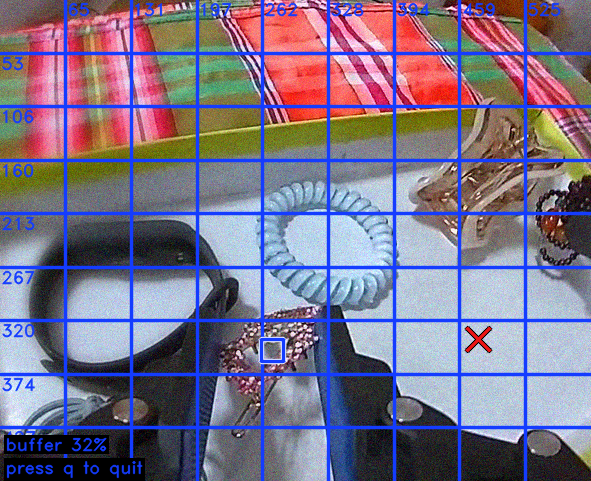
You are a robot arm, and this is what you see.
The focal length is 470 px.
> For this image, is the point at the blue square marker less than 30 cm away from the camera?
yes
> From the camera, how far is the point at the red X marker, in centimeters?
17.0 cm
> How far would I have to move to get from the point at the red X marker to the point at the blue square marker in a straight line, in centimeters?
8.8 cm
